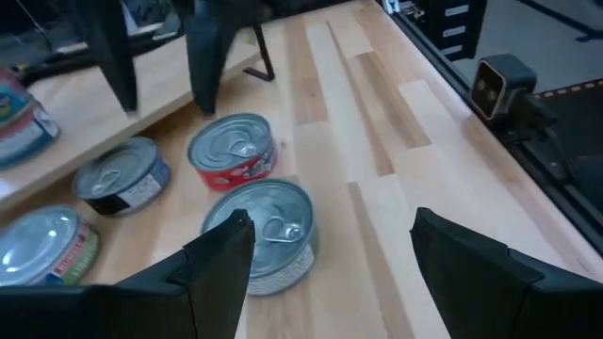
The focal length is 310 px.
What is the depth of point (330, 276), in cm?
21.7
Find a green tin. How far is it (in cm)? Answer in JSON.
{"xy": [268, 230], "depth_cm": 21.7}
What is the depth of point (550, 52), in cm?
177.9
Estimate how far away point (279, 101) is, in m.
0.39
